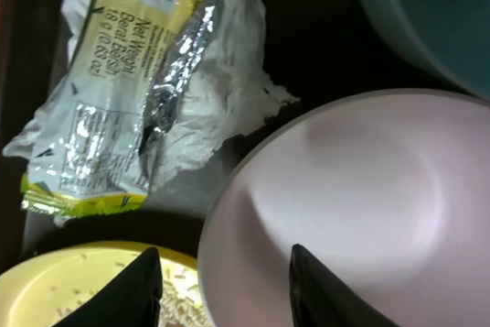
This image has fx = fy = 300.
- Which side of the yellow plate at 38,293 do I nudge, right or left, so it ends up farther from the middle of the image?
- Right
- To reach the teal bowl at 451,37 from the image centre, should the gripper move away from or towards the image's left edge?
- Away from
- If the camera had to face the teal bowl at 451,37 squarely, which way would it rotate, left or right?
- Right
